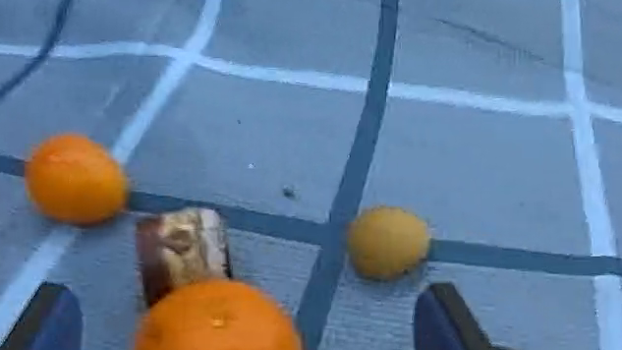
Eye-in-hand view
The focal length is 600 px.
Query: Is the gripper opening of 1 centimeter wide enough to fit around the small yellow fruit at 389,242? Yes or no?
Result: no
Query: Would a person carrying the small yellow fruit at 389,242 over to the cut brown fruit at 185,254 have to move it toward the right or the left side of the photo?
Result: left
